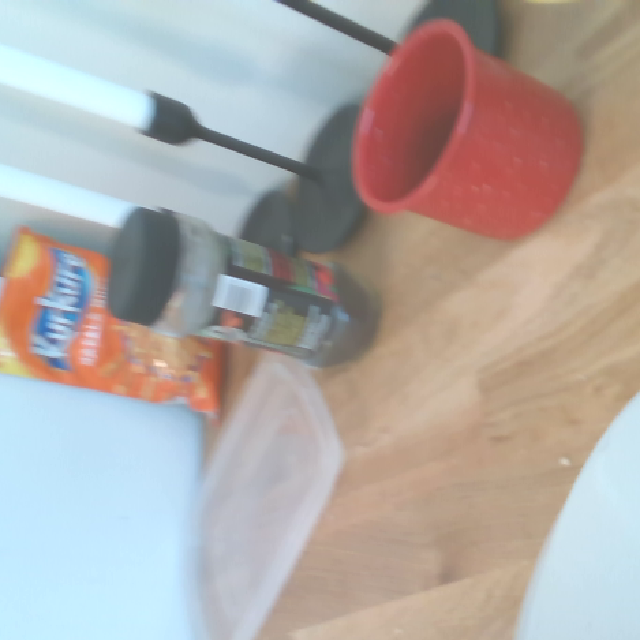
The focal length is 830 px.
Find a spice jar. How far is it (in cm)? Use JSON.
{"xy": [235, 289], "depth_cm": 46.0}
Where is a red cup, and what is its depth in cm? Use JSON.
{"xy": [474, 130], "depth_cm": 35.5}
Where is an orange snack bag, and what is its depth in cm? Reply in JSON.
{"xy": [83, 341], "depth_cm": 67.6}
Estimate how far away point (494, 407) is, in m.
0.408
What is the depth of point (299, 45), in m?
0.592
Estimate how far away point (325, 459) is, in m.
0.502
